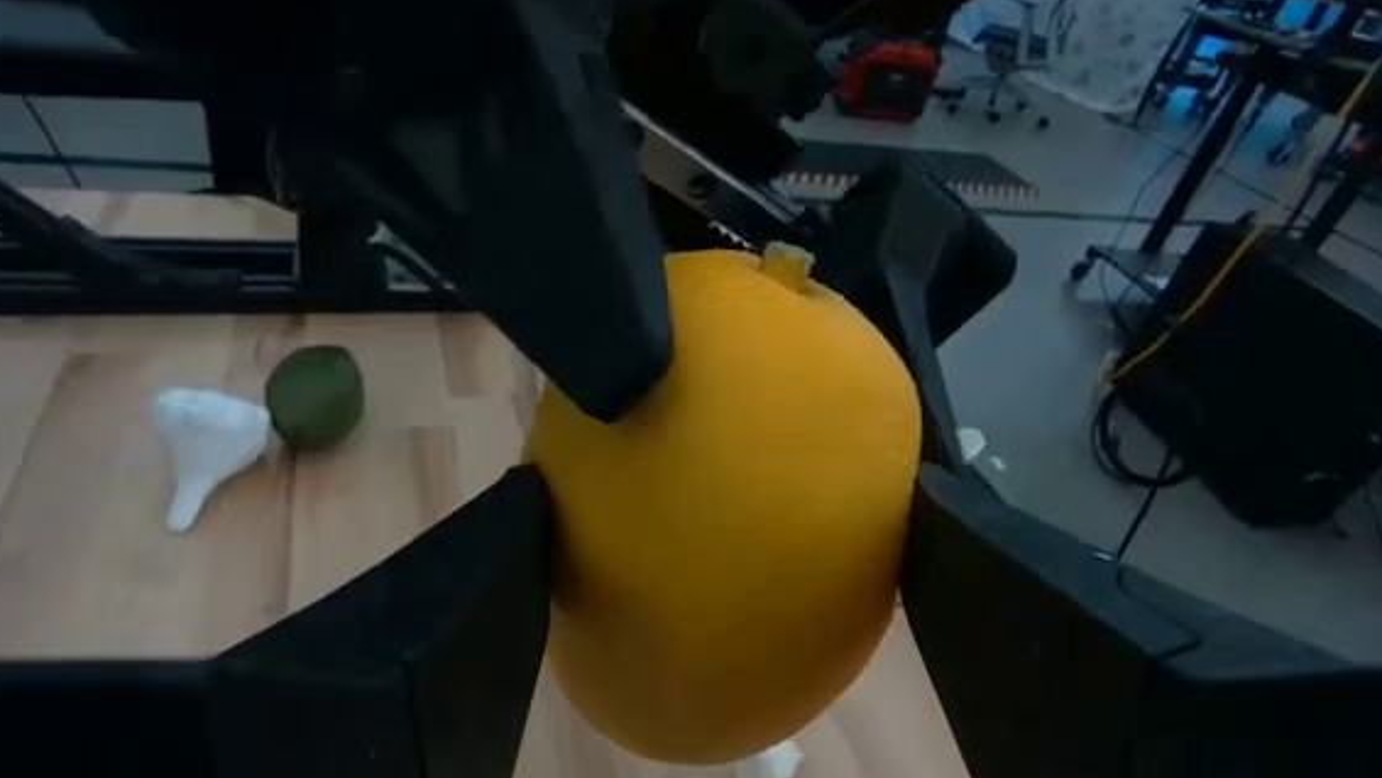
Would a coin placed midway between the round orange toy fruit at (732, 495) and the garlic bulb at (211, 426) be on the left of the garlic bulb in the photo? No.
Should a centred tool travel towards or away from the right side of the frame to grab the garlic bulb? Away from.
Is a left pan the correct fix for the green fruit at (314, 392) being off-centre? Yes.
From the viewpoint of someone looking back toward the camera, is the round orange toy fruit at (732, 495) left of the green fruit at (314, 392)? Yes.
